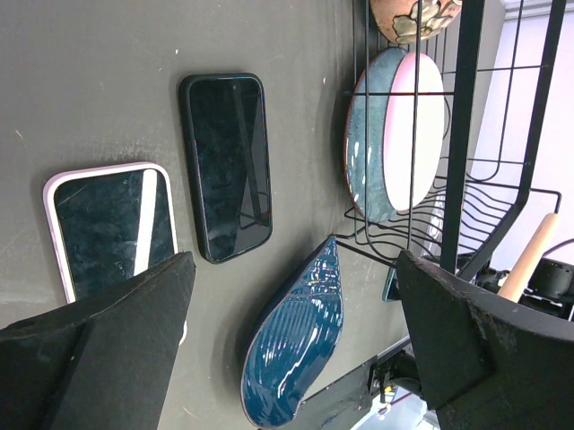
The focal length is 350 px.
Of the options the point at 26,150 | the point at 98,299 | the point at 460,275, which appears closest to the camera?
the point at 98,299

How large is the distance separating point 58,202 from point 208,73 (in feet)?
0.456

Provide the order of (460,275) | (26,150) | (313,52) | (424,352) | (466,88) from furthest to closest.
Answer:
(460,275)
(313,52)
(466,88)
(26,150)
(424,352)

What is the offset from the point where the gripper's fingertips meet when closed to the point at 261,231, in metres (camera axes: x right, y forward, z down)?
(-0.029, 0.177, -0.004)

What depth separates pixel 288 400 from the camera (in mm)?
394

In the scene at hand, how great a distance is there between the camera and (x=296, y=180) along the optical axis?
0.364 m

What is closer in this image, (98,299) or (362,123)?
(98,299)

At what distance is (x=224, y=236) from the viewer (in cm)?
29.5

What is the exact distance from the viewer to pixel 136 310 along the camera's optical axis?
0.319 ft

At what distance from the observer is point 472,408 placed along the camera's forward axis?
85mm

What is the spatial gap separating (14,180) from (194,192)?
0.111 meters

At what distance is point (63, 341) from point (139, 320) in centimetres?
3.2

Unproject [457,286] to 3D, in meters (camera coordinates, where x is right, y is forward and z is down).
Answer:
(0.048, 0.101, 0.021)

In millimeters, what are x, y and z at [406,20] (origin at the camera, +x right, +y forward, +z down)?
(116, 348, -196)

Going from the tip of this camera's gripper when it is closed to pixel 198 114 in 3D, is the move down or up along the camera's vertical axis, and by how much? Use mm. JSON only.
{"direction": "up", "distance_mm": 92}

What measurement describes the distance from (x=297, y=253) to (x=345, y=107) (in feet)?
0.575

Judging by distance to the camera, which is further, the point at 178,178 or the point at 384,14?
the point at 384,14

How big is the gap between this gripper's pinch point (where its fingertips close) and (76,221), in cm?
14.3

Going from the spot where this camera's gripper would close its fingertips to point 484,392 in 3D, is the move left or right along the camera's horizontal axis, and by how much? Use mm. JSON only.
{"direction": "right", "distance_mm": 43}

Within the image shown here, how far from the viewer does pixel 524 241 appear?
2.577ft

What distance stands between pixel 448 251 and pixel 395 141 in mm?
134

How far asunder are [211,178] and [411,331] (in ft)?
0.631

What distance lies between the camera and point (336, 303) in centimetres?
41.6

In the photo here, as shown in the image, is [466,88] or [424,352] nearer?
[424,352]

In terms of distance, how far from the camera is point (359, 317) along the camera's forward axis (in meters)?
0.540

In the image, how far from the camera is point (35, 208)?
0.201 metres

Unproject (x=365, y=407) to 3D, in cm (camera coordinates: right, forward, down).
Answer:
(13.2, 61.9, 34.2)
